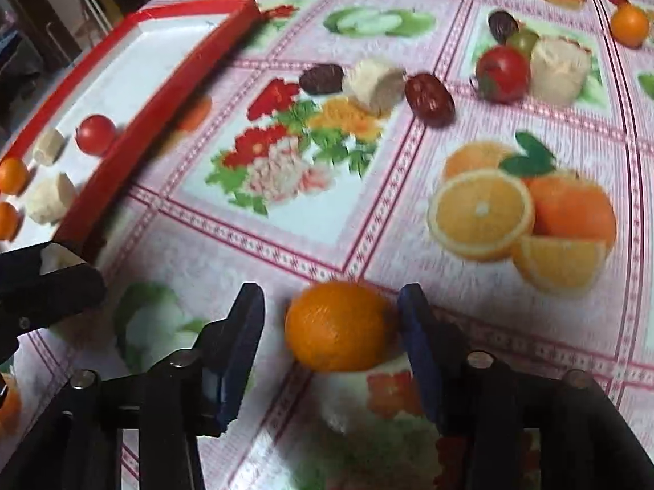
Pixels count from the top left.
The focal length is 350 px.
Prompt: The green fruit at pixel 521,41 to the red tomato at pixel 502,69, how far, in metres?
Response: Around 0.043 m.

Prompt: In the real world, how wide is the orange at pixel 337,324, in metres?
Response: Around 0.035 m.

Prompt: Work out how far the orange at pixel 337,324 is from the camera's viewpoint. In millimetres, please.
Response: Around 98 mm.

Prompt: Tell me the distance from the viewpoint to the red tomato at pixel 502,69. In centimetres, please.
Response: Around 14.9 cm.

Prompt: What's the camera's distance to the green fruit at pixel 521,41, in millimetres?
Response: Around 167 mm.

